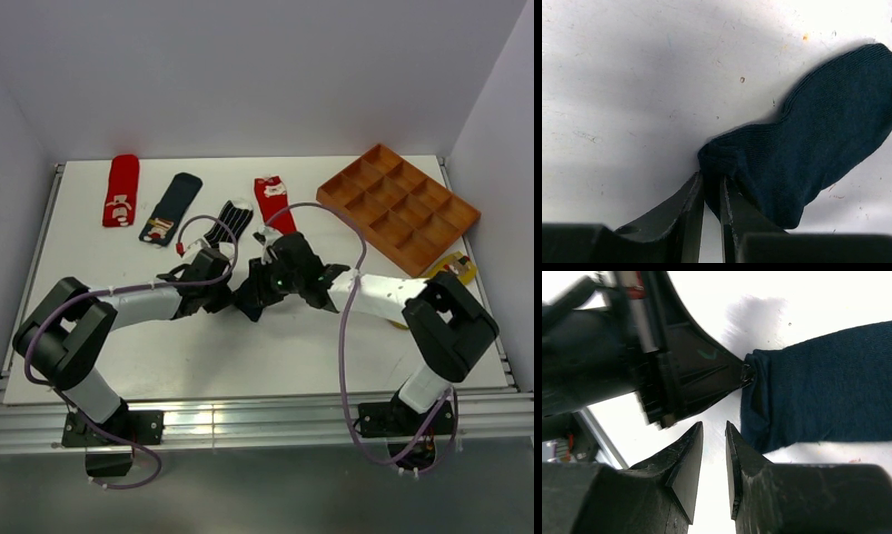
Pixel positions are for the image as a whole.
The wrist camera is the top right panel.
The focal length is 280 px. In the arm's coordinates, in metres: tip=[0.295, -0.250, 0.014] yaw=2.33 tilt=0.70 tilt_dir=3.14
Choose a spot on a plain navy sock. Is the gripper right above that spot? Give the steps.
Plain navy sock: pixel (830, 130)
Going straight down, the gripper lands at: (710, 177)
Error right in the image ≈ 0.083 m
Error up in the image ≈ 0.015 m
Image right, in the arm's axes = (cos(yaw), sin(yaw)) = (cos(2.33), sin(2.33)) = (-0.688, 0.725)
Image up, in the arm's axes = (-sin(yaw), cos(yaw)) = (-0.725, -0.688)
Move = error right × image right + error up × image up = 0.083 × (-0.688, 0.725) + 0.015 × (-0.725, -0.688) = (-0.068, 0.050) m
New position = tip + move = (0.295, -0.250) + (-0.068, 0.050) = (0.227, -0.200) m
Length of the move = √((-0.068)² + 0.050²) = 0.084 m
Lined up (within 0.02 m)? 0.084 ≥ 0.02, so no
